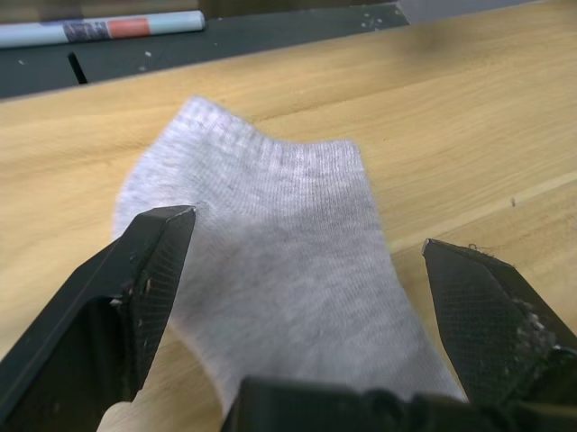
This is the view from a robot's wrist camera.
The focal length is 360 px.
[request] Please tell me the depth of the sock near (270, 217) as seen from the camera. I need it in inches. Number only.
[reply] 5.2
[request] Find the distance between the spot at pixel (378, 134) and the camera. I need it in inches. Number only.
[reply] 7.5
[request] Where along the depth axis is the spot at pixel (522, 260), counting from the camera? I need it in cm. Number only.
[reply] 16.9
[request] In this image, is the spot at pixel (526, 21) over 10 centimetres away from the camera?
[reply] Yep
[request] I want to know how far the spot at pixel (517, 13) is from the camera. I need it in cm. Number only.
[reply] 26.2
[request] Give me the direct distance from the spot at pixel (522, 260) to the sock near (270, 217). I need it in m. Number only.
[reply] 0.126
